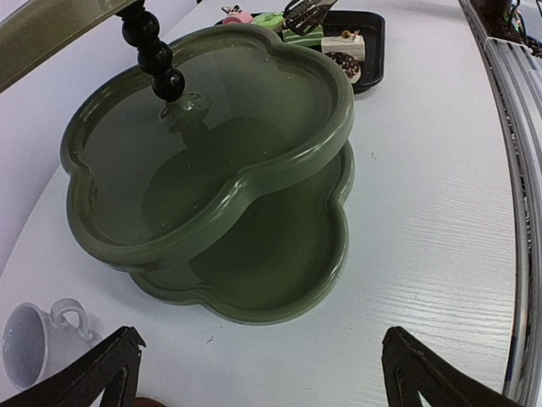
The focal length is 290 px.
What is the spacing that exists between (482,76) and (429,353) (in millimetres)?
449

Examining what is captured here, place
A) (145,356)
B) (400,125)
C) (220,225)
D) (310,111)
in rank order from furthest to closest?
(400,125) → (145,356) → (310,111) → (220,225)

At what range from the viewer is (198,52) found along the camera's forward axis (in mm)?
256

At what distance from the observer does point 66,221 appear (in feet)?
1.23

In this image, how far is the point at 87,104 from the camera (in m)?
0.23

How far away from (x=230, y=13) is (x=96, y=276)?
0.51m

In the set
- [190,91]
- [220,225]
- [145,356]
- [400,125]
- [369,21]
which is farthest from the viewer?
[369,21]

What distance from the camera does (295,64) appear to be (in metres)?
0.21

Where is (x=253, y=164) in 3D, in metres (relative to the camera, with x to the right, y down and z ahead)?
(-0.005, -0.017, 0.149)

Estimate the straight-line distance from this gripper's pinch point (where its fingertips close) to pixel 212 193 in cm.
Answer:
9.2

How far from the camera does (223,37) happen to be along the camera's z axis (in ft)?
0.84

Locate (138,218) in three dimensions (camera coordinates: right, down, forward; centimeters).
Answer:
(-7.5, 1.2, 16.4)

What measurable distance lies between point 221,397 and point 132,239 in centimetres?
17.0

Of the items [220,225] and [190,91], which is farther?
[190,91]

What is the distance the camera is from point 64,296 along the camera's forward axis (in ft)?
1.01

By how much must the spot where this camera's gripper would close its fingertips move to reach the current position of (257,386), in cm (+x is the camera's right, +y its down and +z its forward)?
(-0.4, 10.9, 12.1)

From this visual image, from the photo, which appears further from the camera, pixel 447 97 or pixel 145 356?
pixel 447 97

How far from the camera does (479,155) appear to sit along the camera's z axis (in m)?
0.27

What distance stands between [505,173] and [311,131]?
0.26 meters

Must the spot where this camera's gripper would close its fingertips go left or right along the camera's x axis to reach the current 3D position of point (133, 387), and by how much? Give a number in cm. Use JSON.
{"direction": "left", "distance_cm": 4.7}

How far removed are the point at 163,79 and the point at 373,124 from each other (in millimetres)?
253

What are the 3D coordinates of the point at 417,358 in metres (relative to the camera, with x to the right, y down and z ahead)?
(0.046, 0.048, 0.070)

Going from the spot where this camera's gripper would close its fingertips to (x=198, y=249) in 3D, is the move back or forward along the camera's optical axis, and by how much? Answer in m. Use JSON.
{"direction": "forward", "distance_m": 0.052}

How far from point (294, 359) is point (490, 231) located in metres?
0.23

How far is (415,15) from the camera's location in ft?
1.45

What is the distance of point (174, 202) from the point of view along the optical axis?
16.5 centimetres

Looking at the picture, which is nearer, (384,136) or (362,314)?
(362,314)
